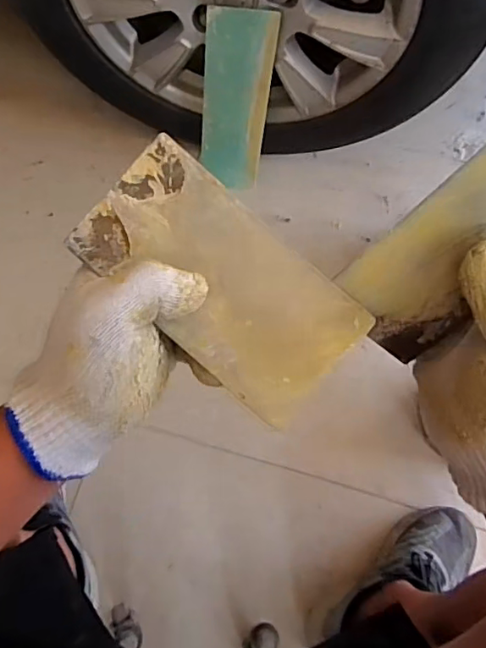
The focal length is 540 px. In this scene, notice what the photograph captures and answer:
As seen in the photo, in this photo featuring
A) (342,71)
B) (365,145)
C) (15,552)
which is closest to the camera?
(15,552)

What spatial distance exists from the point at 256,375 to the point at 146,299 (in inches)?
3.11

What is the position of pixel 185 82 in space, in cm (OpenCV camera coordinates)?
(-9.5, -40.1, 86.6)

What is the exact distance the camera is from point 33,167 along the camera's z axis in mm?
973

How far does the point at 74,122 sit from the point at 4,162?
0.150m

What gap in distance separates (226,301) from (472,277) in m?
0.130

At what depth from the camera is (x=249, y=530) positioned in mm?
841

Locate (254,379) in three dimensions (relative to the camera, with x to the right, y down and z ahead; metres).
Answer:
(0.006, 0.030, 0.308)

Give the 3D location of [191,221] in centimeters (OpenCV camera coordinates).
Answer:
(-2.9, -5.8, 30.1)

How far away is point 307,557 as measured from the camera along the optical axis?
83.8cm

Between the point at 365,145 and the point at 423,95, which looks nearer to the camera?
the point at 423,95

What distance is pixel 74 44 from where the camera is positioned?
78.5cm

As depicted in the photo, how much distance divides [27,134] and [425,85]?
707 millimetres

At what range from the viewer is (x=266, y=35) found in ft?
2.391

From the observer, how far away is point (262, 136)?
880 mm

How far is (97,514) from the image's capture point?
80.2cm

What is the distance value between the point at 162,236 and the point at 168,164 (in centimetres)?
4.2

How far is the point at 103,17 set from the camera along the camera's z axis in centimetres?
73.9

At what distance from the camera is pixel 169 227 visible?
0.979 feet

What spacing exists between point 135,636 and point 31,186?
0.745m

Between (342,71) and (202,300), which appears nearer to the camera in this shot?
(202,300)

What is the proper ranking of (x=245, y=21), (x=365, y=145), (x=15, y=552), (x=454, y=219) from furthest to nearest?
1. (x=365, y=145)
2. (x=245, y=21)
3. (x=15, y=552)
4. (x=454, y=219)

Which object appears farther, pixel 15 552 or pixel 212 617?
pixel 212 617
